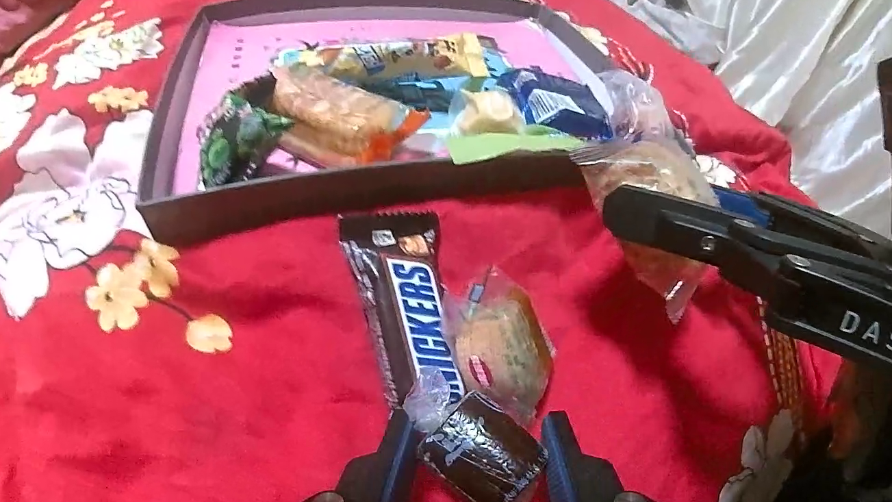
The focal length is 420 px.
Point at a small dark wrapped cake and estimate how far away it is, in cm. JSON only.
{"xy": [482, 461], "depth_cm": 10.5}
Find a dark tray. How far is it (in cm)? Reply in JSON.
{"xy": [171, 146], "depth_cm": 15.5}
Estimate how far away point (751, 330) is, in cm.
20.9
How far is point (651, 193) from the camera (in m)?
0.128
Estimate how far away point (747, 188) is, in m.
0.281
